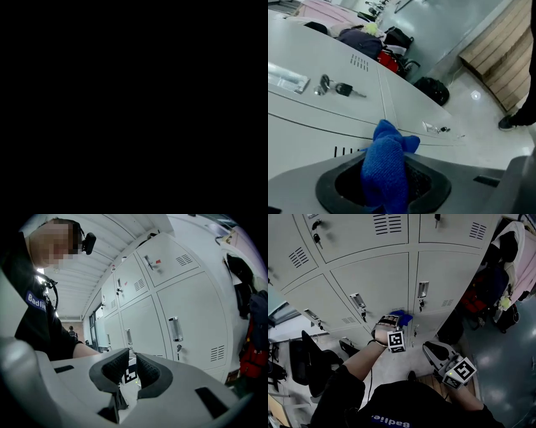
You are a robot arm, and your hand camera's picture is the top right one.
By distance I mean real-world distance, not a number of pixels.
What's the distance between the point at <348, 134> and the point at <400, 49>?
1579 mm.
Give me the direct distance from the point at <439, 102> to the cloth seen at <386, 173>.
1125 mm.
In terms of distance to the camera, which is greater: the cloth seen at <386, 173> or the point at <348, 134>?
The point at <348, 134>.
